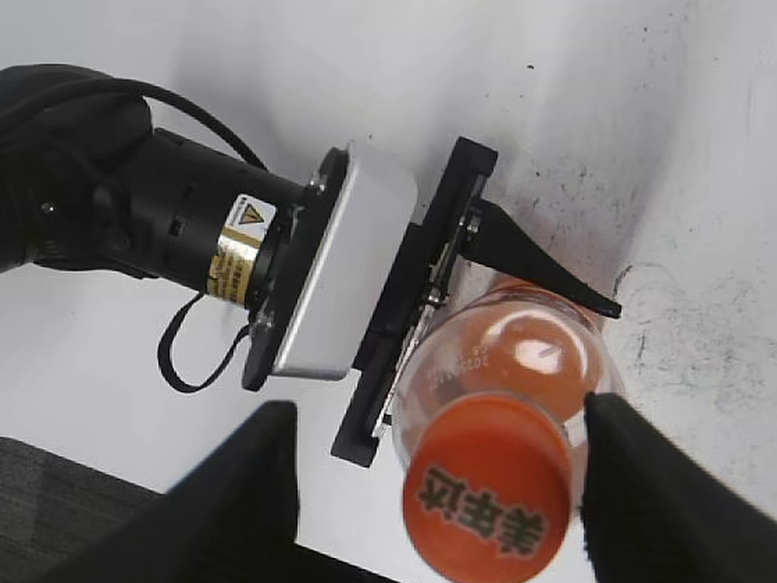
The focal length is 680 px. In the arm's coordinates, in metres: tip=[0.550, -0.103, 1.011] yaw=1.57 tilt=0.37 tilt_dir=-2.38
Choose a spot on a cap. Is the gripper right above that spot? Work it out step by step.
Cap: at (489, 490)
Spot straight below the gripper: (441, 450)
Error right in the picture ~ 0.010 m
Error up in the picture ~ -0.002 m
Picture right, in the arm's axes = (cos(yaw), sin(yaw)) = (cos(1.57), sin(1.57)) = (0.001, 1.000)
Picture up, in the arm's axes = (-sin(yaw), cos(yaw)) = (-1.000, 0.001)
Move = error right * picture right + error up * picture up = 0.010 * (0.001, 1.000) + (-0.002) * (-1.000, 0.001) = (0.002, 0.010) m
Target = tip + move = (0.550, -0.103) + (0.002, 0.010) = (0.552, -0.093) m
Length of the move = sqrt(0.002**2 + 0.010**2) = 0.010 m
Lined up (within 0.02 m)? 0.010 < 0.02, so yes
